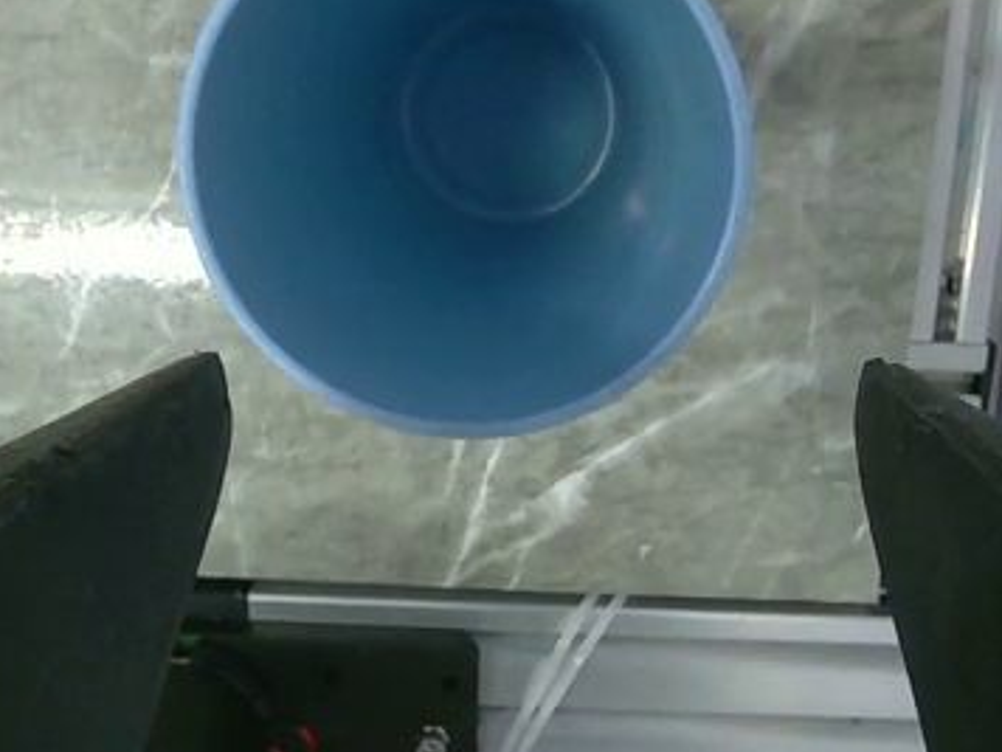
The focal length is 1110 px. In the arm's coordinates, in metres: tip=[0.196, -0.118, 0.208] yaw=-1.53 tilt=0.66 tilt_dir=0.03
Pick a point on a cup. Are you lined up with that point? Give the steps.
Cup: pixel (465, 145)
Going straight down, the gripper lands at: (557, 202)
Offset right in the picture ≈ -0.025 m
Offset up in the picture ≈ 0.014 m
Picture right, in the arm's axes = (cos(yaw), sin(yaw)) = (cos(-1.53), sin(-1.53)) = (0.041, -0.999)
Picture up, in the arm's axes = (-sin(yaw), cos(yaw)) = (0.999, 0.041)
Move = offset right * picture right + offset up * picture up = -0.025 * (0.041, -0.999) + 0.014 * (0.999, 0.041) = (0.013, 0.026) m
New position = tip + move = (0.196, -0.118) + (0.013, 0.026) = (0.209, -0.092) m
Distance to move = sqrt(0.013^2 + 0.026^2) = 0.029 m
Lined up (within 0.02 m)? 0.029 >= 0.02, so no
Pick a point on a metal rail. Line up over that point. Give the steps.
Metal rail: pixel (640, 623)
Going straight down, the gripper lands at: (557, 202)
Offset right in the picture ≈ 0.026 m
Offset up in the picture ≈ -0.158 m
Picture right, in the arm's axes = (cos(yaw), sin(yaw)) = (cos(-1.53), sin(-1.53)) = (0.041, -0.999)
Picture up, in the arm's axes = (-sin(yaw), cos(yaw)) = (0.999, 0.041)
Move = offset right * picture right + offset up * picture up = 0.026 * (0.041, -0.999) + (-0.158) * (0.999, 0.041) = (-0.157, -0.032) m
New position = tip + move = (0.196, -0.118) + (-0.157, -0.032) = (0.039, -0.150) m
Distance to move = sqrt((-0.157)^2 + (-0.032)^2) = 0.160 m
Lined up already (within 0.02 m)? 0.160 >= 0.02, so no
